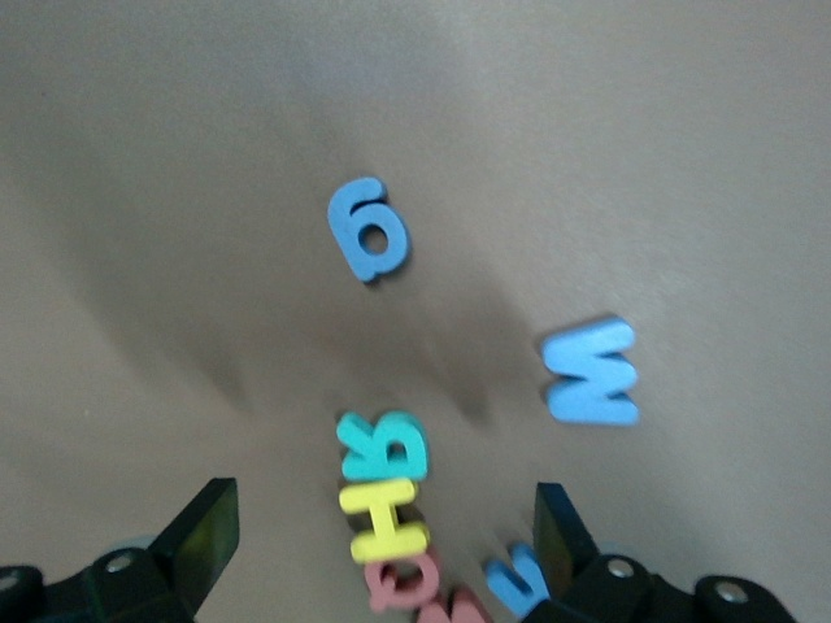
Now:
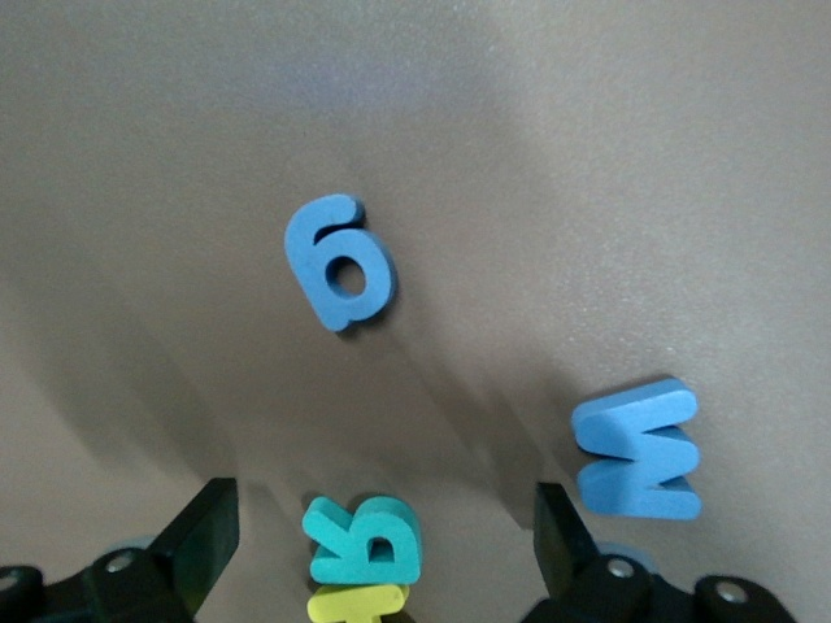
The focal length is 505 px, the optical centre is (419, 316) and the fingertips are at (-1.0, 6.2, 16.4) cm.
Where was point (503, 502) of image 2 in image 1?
[488, 414]
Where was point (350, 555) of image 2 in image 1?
[373, 457]
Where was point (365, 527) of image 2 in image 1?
[384, 435]
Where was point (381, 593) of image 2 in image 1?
[396, 486]
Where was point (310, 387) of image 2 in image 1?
[343, 325]
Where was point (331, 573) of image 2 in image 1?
[358, 471]
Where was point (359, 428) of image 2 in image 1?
[379, 357]
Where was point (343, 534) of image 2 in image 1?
[368, 440]
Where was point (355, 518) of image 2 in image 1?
[376, 428]
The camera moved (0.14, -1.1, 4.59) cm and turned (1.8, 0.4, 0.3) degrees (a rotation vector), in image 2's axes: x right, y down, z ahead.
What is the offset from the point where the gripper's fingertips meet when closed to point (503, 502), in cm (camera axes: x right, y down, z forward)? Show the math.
Match in image 1: (488, 414)
Lens distortion: small
Without the rotation = (488, 414) rotated by (-1.8, -0.4, -0.3) degrees = (485, 430)
Parallax in y = 430 - 502 = -72 px
Pixels from centre = 430 - 316 = 114 px
Depth = (focal length * move down - pixels from centre * move ahead) / parallax = (505 * (-1.1) - 114 * 4.59) / (-72) = (-555.5 - 523.26) / (-72) = -1078.76 / (-72) = 15.0 cm
Right of the camera = (x - centre x) * depth / focal length = (503 - 419) * 15.0 / 505 = 2.5 cm
Down from the camera = (y - centre y) * depth / focal length = (502 - 316) * 15.0 / 505 = 5.5 cm
Offset = (right, down, depth) - fingertips = (2.5, 5.5, 15.0) - (-1.0, 6.2, 16.4) = (3.5, -0.7, -1.4) cm
Is that point where the fingertips would close? maybe
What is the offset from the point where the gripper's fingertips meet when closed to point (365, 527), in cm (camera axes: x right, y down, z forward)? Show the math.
Match in image 1: (384, 435)
Lens distortion: small
Without the rotation = (384, 435) rotated by (-1.8, -0.4, -0.3) degrees = (381, 452)
Parallax in y = 452 - 527 = -75 px
Pixels from centre = 452 - 316 = 136 px
Depth = (focal length * move down - pixels from centre * move ahead) / parallax = (505 * (-1.1) - 136 * 4.59) / (-75) = (-555.5 - 624.24) / (-75) = -1179.74 / (-75) = 15.7 cm
Right of the camera = (x - centre x) * depth / focal length = (365 - 419) * 15.7 / 505 = -1.7 cm
Down from the camera = (y - centre y) * depth / focal length = (527 - 316) * 15.7 / 505 = 6.6 cm
Offset = (right, down, depth) - fingertips = (-1.7, 6.6, 15.7) - (-1.0, 6.2, 16.4) = (-0.7, 0.4, -0.7) cm
Is that point where the fingertips would close? yes
